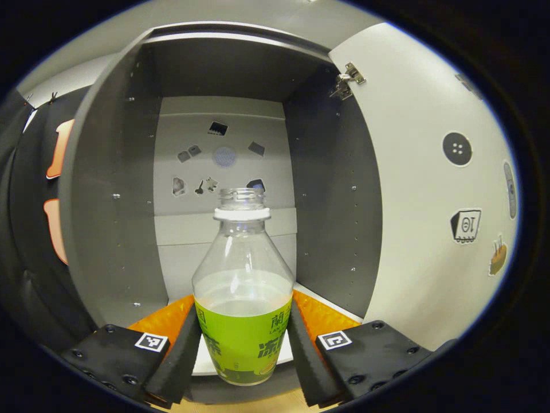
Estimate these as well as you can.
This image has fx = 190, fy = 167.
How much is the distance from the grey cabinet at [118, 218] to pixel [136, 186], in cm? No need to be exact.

Straight line: 10 centimeters.

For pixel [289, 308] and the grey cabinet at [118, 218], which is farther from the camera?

The grey cabinet at [118, 218] lies farther out.

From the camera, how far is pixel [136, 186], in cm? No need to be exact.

Its depth is about 25 centimeters.

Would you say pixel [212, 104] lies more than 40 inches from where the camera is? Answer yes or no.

No

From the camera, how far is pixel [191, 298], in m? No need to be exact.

The camera is 0.12 meters from pixel [191, 298].

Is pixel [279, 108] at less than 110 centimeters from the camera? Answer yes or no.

Yes

